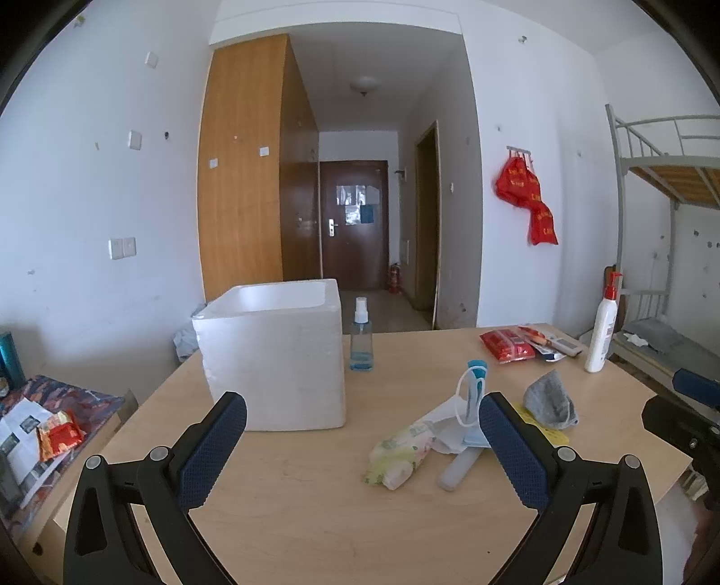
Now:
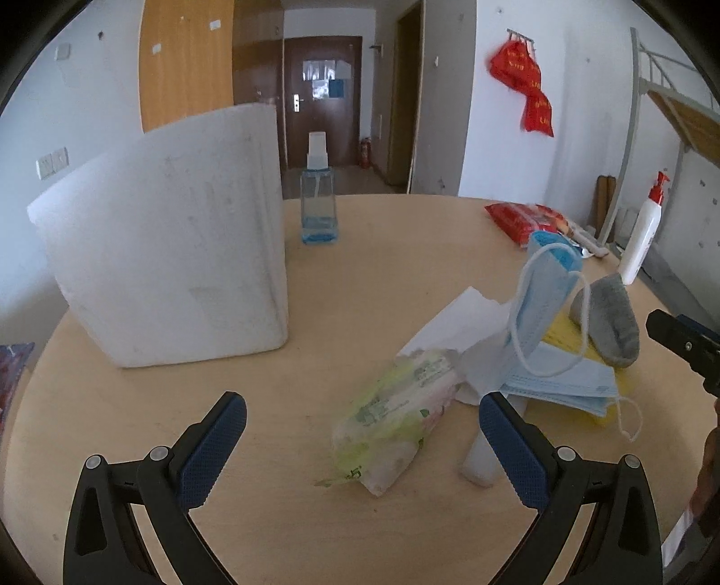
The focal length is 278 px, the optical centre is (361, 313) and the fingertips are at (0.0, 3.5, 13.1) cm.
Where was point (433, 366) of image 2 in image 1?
[419, 428]
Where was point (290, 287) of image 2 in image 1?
[345, 395]
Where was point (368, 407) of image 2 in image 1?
[387, 441]
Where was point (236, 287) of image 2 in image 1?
[324, 390]
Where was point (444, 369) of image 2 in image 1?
[425, 429]
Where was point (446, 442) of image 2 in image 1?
[430, 470]
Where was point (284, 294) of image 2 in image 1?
[344, 397]
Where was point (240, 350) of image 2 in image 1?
[317, 426]
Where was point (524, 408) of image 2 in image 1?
[478, 455]
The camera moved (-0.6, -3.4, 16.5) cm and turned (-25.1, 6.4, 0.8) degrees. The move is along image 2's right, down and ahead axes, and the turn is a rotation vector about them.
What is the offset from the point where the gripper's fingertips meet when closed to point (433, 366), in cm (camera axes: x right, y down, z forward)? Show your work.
Match in image 1: (419, 428)
Lens distortion: too large to triangulate
Depth by eye ≈ 13.6 cm
Right of the camera = (x - centre x) * depth / focal length = (433 - 361) * 13.6 / 278 = 3.5 cm
Down from the camera = (y - centre y) * depth / focal length = (366 - 313) * 13.6 / 278 = 2.6 cm
Offset = (right, down, depth) - fingertips = (3.5, 2.6, 13.6) - (0.0, 3.5, 13.1) = (3.5, -0.9, 0.5) cm
Between the fingers? maybe
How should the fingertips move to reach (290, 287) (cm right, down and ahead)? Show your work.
Match in image 1: (345, 395)
Lens distortion: too large to triangulate
Depth by eye ≈ 24.8 cm
Right of the camera ≈ -6.5 cm
Down from the camera ≈ -2.4 cm
Offset = (right, down, depth) - fingertips = (-6.5, -2.4, 24.8) - (0.0, 3.5, 13.1) = (-6.5, -5.9, 11.7) cm
Between the fingers? no
